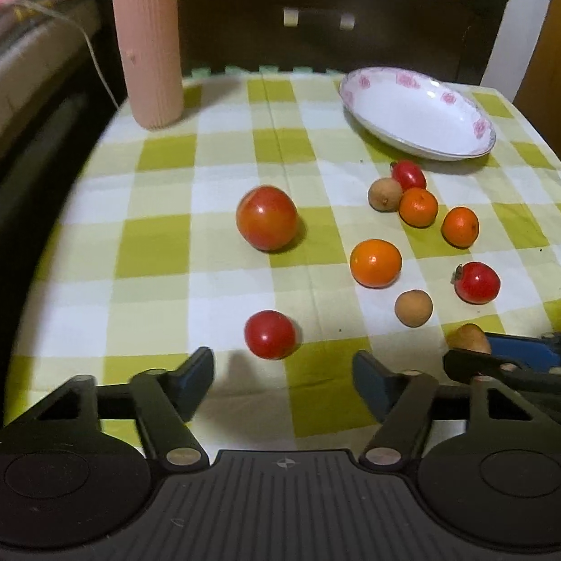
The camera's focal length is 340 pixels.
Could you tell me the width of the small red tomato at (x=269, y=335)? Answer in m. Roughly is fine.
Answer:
~0.03m
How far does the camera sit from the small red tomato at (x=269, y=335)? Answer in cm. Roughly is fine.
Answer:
~18cm
